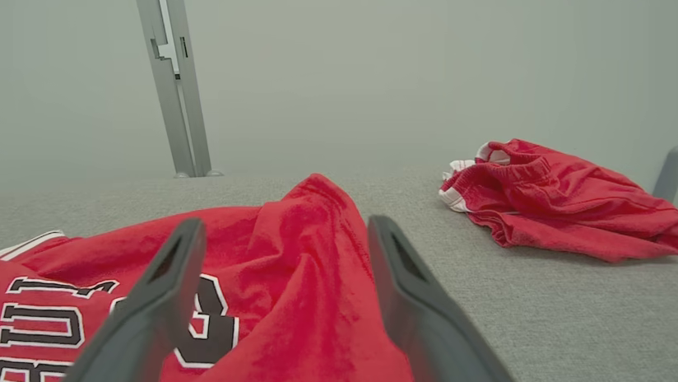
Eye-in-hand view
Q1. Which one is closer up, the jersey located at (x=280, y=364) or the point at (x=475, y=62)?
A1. The jersey located at (x=280, y=364)

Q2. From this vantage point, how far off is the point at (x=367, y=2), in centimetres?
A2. 71 centimetres

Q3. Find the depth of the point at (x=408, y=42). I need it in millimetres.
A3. 745 millimetres

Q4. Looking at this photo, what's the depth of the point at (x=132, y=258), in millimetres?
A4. 297 millimetres

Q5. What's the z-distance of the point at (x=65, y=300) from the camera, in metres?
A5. 0.24 metres

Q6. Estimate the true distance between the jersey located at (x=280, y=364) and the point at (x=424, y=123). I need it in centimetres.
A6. 66 centimetres

